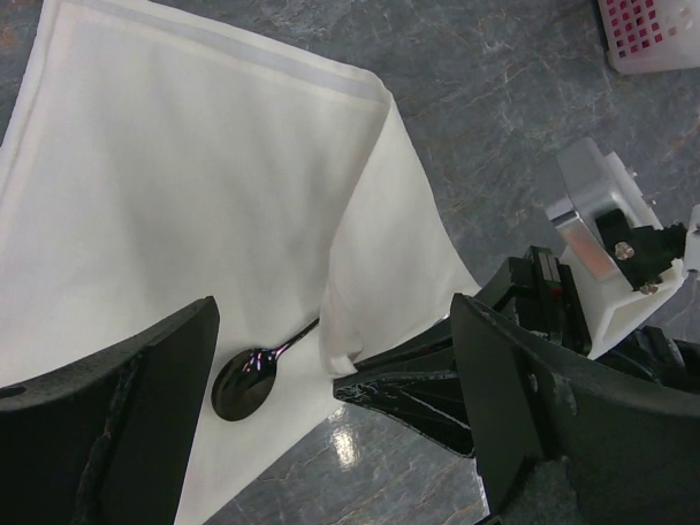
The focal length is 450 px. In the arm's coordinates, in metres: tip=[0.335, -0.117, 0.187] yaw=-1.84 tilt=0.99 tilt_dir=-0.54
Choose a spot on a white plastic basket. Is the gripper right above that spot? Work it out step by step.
White plastic basket: at (649, 9)
Going straight down, the gripper lands at: (241, 291)
Offset right in the picture ≈ 0.347 m
Offset up in the picture ≈ 0.244 m
Picture right, in the arm's axes = (cos(yaw), sin(yaw)) = (cos(-1.84), sin(-1.84)) = (-0.266, -0.964)
Picture up, in the arm's axes = (-sin(yaw), cos(yaw)) = (0.964, -0.266)
Move = offset right × picture right + offset up × picture up = 0.347 × (-0.266, -0.964) + 0.244 × (0.964, -0.266) = (0.143, -0.399) m
Target = tip + move = (0.335, -0.117) + (0.143, -0.399) = (0.478, -0.516) m
Distance to move = √(0.143² + (-0.399)²) = 0.424 m
Lined up (within 0.02 m)? 0.424 ≥ 0.02, so no
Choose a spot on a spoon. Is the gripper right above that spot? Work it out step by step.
Spoon: at (245, 380)
Going straight down, the gripper lands at: (241, 291)
Offset right in the picture ≈ 0.001 m
Offset up in the picture ≈ -0.059 m
Picture right, in the arm's axes = (cos(yaw), sin(yaw)) = (cos(-1.84), sin(-1.84)) = (-0.266, -0.964)
Picture up, in the arm's axes = (-sin(yaw), cos(yaw)) = (0.964, -0.266)
Move = offset right × picture right + offset up × picture up = 0.001 × (-0.266, -0.964) + (-0.059) × (0.964, -0.266) = (-0.057, 0.015) m
Target = tip + move = (0.335, -0.117) + (-0.057, 0.015) = (0.278, -0.102) m
Distance to move = √((-0.057)² + 0.015²) = 0.059 m
Lined up (within 0.02 m)? 0.059 ≥ 0.02, so no
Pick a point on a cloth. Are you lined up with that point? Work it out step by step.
Cloth: at (189, 157)
Going straight down, the gripper lands at: (241, 291)
Offset right in the picture ≈ -0.036 m
Offset up in the picture ≈ 0.090 m
Picture right, in the arm's axes = (cos(yaw), sin(yaw)) = (cos(-1.84), sin(-1.84)) = (-0.266, -0.964)
Picture up, in the arm's axes = (-sin(yaw), cos(yaw)) = (0.964, -0.266)
Move = offset right × picture right + offset up × picture up = -0.036 × (-0.266, -0.964) + 0.090 × (0.964, -0.266) = (0.096, 0.011) m
Target = tip + move = (0.335, -0.117) + (0.096, 0.011) = (0.431, -0.106) m
Distance to move = √(0.096² + 0.011²) = 0.097 m
Lined up (within 0.02 m)? 0.097 ≥ 0.02, so no
